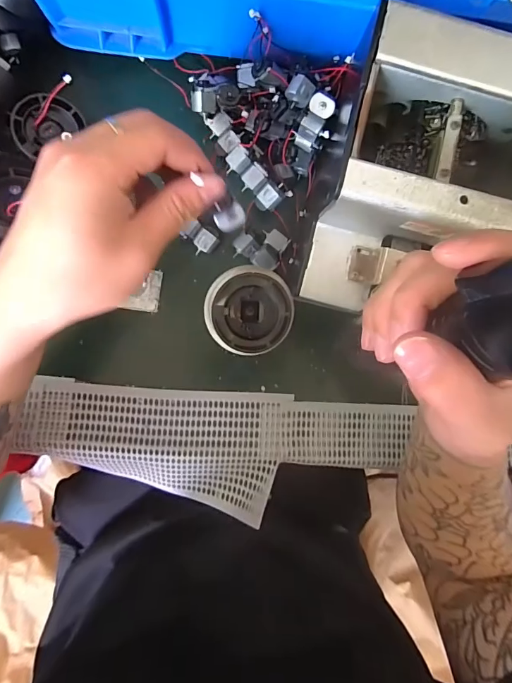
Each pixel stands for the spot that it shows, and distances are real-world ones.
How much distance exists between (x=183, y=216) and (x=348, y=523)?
422 millimetres

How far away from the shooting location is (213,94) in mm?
295

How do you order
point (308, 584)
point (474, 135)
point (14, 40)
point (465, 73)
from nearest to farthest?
point (465, 73) < point (474, 135) < point (14, 40) < point (308, 584)

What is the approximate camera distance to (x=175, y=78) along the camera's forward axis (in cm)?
32.2

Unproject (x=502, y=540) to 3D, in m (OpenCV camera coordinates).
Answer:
(0.177, 0.135, 0.313)

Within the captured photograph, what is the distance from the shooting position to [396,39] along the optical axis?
197 millimetres

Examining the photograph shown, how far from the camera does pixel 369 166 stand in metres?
0.206

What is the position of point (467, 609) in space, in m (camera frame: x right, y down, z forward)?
(0.155, 0.185, 0.330)

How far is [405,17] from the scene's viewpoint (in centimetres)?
19.6

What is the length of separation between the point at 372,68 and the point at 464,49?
0.175 ft

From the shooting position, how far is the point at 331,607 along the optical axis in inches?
14.25

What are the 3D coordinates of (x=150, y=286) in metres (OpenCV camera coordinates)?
(-0.089, -0.053, 0.350)

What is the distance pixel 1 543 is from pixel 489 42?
1.041 m

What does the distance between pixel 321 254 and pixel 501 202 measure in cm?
11.4

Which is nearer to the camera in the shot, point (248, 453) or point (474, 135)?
point (474, 135)

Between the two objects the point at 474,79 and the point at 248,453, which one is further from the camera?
the point at 248,453

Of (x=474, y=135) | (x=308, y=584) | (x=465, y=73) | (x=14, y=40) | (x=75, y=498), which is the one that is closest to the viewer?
(x=465, y=73)

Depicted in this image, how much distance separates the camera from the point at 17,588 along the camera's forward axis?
2.768 ft

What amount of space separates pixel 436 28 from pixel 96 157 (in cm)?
20.0

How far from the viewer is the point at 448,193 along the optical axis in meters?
0.211

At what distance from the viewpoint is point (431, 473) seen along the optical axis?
286mm

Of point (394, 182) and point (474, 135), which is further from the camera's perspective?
point (474, 135)

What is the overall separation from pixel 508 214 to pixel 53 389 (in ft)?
1.161
